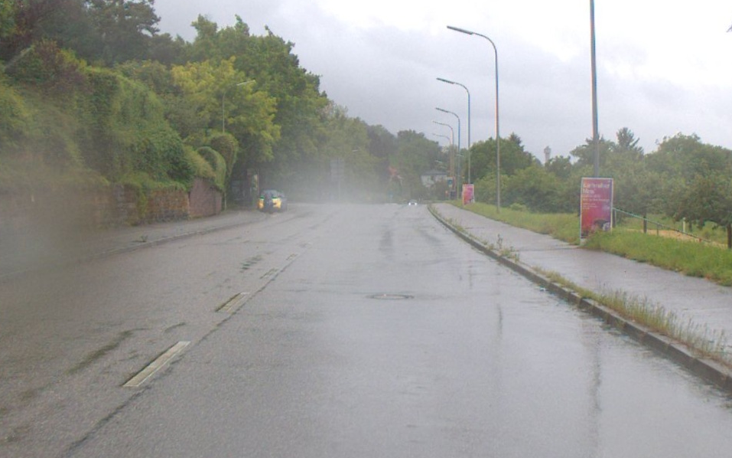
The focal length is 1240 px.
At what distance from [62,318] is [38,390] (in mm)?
5179

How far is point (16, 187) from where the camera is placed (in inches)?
1260

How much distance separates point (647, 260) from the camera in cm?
2365

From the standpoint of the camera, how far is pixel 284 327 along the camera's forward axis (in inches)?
554

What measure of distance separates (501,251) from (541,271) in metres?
6.13

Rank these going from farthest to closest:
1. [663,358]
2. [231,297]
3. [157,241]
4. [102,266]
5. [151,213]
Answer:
[151,213] → [157,241] → [102,266] → [231,297] → [663,358]

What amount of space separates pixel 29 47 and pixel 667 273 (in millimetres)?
23943

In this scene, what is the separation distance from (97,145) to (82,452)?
41.3m

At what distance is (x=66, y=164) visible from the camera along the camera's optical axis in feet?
129

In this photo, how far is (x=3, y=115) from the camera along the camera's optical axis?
33.8 meters

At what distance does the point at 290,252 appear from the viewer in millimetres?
31163

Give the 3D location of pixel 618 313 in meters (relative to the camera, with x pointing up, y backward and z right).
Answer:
(-0.97, -14.84, 3.05)

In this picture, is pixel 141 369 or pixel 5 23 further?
pixel 5 23

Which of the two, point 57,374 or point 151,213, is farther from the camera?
point 151,213

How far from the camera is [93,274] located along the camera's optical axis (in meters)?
23.1

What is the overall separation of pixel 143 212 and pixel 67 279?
26.3m

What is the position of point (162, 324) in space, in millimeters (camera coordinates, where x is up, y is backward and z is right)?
(-1048, -14406, -2347)

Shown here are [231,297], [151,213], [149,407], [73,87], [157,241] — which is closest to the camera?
[149,407]

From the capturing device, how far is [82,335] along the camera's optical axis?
13.3 m

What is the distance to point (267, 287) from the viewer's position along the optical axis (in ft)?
64.2

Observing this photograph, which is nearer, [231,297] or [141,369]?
[141,369]

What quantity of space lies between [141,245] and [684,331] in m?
22.4

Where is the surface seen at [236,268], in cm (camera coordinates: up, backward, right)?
(-74, -2469, -257)
